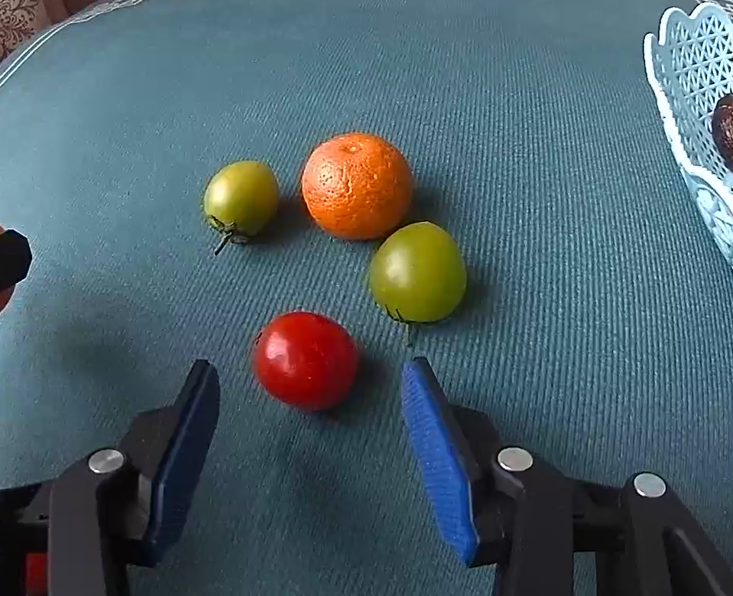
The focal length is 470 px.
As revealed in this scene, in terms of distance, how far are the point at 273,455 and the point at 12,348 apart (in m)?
0.128

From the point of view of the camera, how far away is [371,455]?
133 mm

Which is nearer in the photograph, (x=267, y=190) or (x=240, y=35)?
(x=267, y=190)

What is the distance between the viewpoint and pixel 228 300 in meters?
0.166

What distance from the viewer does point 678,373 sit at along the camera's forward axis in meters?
0.132

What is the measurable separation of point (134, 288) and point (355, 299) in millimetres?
90

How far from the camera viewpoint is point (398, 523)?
0.122 m

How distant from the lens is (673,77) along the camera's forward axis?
15.6 cm

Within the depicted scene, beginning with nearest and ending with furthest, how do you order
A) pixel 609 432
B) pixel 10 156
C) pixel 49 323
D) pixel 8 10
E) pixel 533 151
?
pixel 609 432, pixel 49 323, pixel 533 151, pixel 10 156, pixel 8 10

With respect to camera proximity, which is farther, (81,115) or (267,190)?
(81,115)

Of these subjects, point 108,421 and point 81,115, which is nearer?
point 108,421

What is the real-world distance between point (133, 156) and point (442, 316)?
0.182m

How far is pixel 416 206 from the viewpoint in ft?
0.597

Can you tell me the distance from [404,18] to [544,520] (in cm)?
30.2

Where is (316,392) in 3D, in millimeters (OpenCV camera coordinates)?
(-13, 26, 127)

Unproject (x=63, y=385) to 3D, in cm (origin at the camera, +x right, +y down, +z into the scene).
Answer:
(-11.3, 3.7, 15.0)

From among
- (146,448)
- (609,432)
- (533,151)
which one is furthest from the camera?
(533,151)

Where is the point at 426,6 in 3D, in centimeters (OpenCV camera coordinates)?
(4.8, -20.2, 28.4)

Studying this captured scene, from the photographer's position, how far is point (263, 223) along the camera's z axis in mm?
172

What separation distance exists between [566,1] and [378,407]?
12.80 inches

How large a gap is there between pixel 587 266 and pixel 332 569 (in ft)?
0.429

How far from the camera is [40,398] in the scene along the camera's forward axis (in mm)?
147

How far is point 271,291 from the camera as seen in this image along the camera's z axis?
0.547 ft
